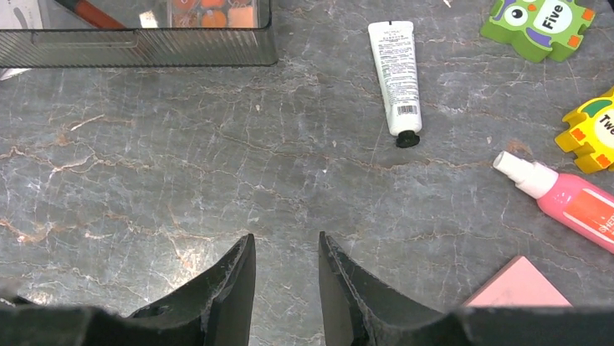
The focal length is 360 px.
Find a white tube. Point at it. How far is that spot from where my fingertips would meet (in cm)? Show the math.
Where the fingertips would meet: pixel (286, 243), depth ≈ 15.0 cm
White tube: pixel (391, 33), depth ≈ 30.3 cm
Forward = object depth - fingertip depth = 30.3 - 15.0 = 15.3 cm
Right of the fingertips ≈ 8.7 cm
Down from the fingertips ≈ -15.9 cm
Straight-line distance = sqrt(forward^2 + right^2 + down^2) = sqrt(15.3^2 + 8.7^2 + (-15.9)^2) = 23.7 cm
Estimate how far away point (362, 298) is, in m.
0.082
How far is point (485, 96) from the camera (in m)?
0.293
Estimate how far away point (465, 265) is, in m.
0.273
